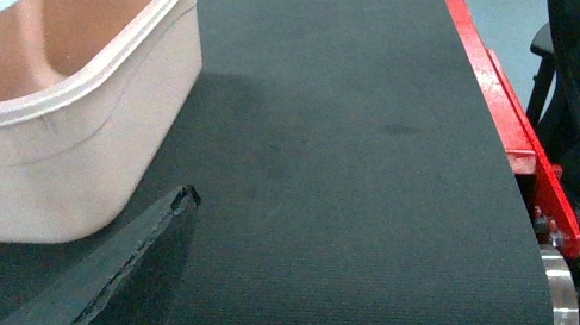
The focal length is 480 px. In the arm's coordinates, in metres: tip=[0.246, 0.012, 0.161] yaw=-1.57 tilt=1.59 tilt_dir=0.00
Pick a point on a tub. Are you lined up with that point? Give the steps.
Tub: pixel (74, 118)
Going straight down, the gripper lands: below the image
Offset right in the image: about -0.176 m
Offset up in the image: about 0.168 m
Image right, in the arm's axes = (cos(yaw), sin(yaw)) = (cos(-1.57), sin(-1.57)) = (0.001, -1.000)
Image up, in the arm's axes = (-sin(yaw), cos(yaw)) = (1.000, 0.001)
Move = offset right * image right + offset up * image up = -0.176 * (0.001, -1.000) + 0.168 * (1.000, 0.001) = (0.168, 0.176) m
New position = tip + move = (0.246, 0.012) + (0.168, 0.176) = (0.414, 0.188) m
Length of the move = sqrt(0.168^2 + 0.176^2) = 0.243 m
Lined up (within 0.02 m)? 0.243 >= 0.02, so no
